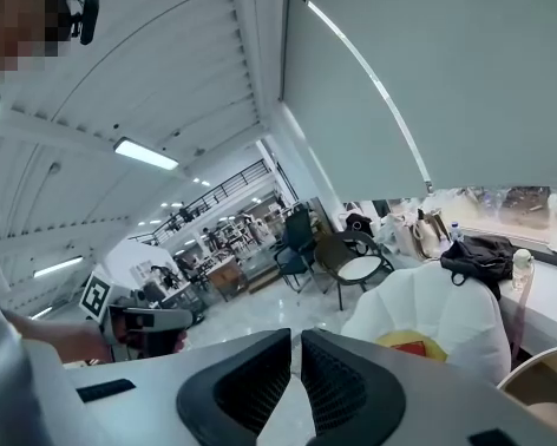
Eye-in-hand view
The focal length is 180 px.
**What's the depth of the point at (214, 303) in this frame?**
about 372 cm

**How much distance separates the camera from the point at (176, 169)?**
about 322 cm

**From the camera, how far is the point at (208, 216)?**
about 430 cm

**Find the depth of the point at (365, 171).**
about 151 cm

